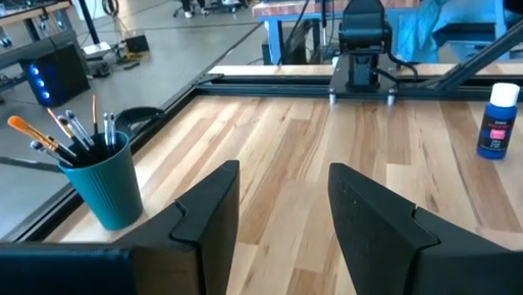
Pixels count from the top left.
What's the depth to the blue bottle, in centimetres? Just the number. 41.4
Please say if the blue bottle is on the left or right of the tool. right
